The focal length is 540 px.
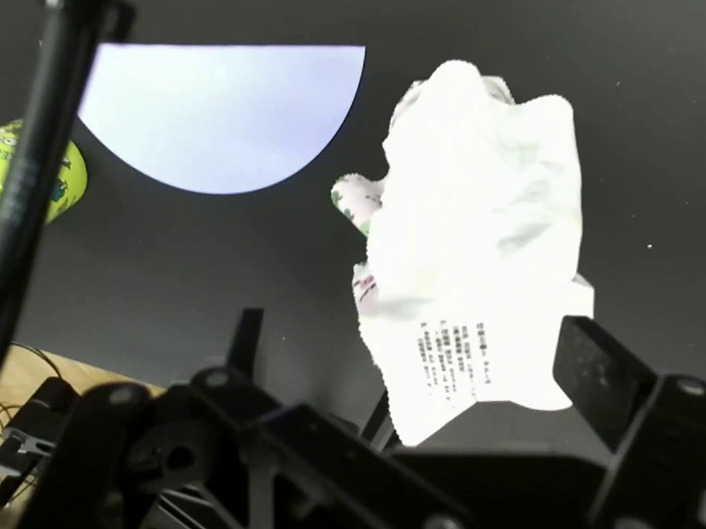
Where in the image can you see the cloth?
(479,220)

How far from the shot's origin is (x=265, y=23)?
1.253 feet

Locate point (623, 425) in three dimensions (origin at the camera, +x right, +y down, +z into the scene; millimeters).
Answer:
(63, 38, 132)

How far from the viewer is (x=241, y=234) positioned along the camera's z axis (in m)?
0.479

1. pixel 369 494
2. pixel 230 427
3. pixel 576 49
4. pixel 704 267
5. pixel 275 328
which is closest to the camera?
pixel 369 494

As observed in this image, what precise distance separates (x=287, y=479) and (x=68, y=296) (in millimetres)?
545

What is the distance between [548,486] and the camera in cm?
9.0

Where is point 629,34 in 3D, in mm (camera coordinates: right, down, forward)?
(175, -146, 359)

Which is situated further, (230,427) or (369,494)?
(230,427)

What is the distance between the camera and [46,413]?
376 mm

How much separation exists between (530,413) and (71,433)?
1.693ft

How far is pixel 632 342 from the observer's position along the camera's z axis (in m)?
0.481

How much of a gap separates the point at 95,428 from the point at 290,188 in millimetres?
366

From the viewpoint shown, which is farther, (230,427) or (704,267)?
(704,267)

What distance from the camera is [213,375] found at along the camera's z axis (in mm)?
114

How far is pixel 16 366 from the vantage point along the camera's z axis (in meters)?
1.802

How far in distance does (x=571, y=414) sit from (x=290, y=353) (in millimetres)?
278

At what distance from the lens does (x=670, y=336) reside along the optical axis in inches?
18.62
